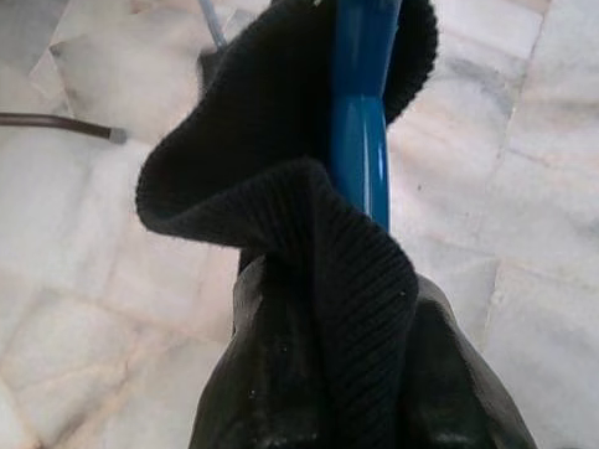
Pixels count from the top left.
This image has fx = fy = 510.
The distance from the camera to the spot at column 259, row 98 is 9.4 centimetres.
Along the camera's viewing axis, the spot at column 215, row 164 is 9.2 centimetres out.
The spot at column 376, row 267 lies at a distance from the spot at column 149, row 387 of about 69.4 centimetres.
